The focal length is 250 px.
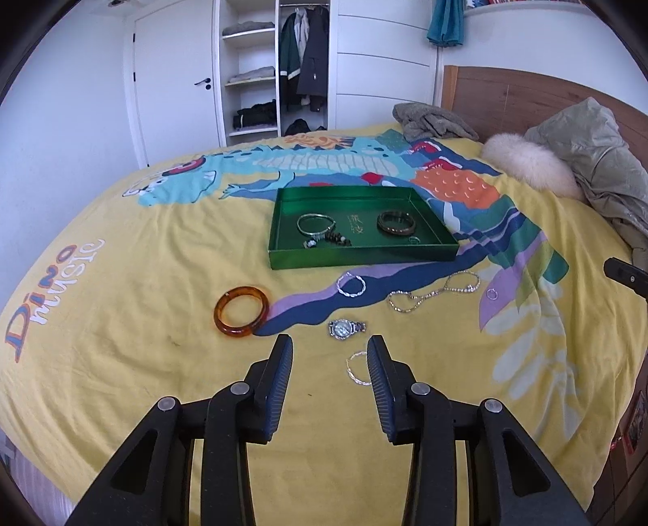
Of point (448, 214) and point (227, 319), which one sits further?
point (448, 214)

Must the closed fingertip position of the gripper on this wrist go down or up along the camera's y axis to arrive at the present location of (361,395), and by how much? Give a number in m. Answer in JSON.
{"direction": "down", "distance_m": 0.087}

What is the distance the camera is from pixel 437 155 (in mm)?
697

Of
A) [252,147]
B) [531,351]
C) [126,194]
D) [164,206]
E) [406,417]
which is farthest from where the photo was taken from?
[252,147]

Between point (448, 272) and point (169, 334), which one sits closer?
point (169, 334)

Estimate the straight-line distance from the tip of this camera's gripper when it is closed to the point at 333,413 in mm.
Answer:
132

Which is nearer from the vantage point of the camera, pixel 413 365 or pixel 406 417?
pixel 406 417

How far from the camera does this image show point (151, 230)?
0.44 metres

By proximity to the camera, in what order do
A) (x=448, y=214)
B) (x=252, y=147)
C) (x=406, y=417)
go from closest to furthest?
(x=406, y=417), (x=448, y=214), (x=252, y=147)

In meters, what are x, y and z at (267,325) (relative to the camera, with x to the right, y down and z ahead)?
(-0.077, 0.061, 0.296)

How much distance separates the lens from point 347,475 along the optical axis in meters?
0.17

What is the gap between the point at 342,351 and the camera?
0.27 metres

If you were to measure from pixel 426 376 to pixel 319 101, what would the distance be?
1.84 metres

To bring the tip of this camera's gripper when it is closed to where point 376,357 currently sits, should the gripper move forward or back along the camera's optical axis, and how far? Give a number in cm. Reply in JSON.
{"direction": "back", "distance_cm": 3.0}

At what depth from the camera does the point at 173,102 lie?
149.6 centimetres

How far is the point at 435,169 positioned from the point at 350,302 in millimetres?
563

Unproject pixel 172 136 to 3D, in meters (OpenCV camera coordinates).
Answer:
(-1.461, -1.298, 1.716)

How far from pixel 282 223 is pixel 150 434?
0.43 m

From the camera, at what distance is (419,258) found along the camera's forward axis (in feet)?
1.23

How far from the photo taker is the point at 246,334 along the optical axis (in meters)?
0.28

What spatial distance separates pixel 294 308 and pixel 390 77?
167.2 centimetres

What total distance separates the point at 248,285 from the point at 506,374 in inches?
14.26

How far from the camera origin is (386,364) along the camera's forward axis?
9.2 cm

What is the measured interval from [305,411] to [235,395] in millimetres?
176

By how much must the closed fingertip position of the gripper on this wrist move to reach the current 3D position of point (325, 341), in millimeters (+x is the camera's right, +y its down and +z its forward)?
(-4, 41, 149)

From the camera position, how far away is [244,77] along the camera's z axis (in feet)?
4.08

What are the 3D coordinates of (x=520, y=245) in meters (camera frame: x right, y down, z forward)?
(0.360, -0.057, 0.366)
